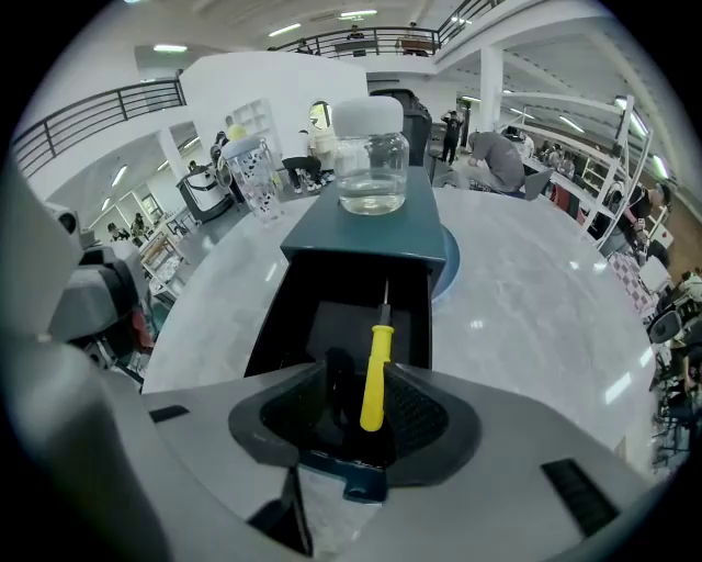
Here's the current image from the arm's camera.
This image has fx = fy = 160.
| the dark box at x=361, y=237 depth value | 15 cm |
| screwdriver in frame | Yes |
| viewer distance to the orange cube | Not visible |
